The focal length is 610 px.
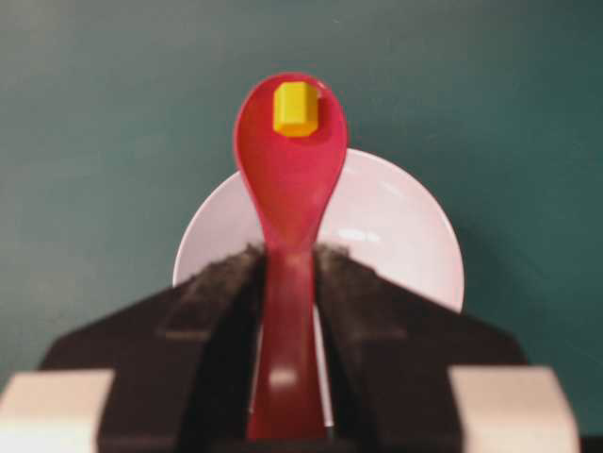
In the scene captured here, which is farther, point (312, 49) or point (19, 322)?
point (312, 49)

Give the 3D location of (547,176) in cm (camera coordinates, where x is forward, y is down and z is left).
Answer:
(39.4, -3.8, -16.1)

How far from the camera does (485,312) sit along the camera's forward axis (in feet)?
1.197

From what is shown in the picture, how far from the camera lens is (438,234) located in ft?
1.066

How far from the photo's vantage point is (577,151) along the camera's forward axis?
15.70 inches

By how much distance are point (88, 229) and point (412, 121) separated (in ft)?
0.773

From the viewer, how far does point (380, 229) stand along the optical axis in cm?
37.5

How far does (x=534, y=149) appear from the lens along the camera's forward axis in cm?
40.3

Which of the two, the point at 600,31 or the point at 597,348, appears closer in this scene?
the point at 597,348

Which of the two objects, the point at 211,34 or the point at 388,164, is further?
the point at 211,34

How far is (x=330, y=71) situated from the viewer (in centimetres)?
44.8

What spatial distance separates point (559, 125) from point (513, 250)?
0.097 m

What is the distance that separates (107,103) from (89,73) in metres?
0.036

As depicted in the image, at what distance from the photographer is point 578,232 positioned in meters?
0.377

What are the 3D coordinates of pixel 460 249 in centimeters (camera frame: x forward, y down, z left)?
(38.2, 0.9, -10.1)

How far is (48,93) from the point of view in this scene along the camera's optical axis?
47.5cm

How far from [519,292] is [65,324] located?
0.938 feet

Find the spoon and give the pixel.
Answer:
(289,180)
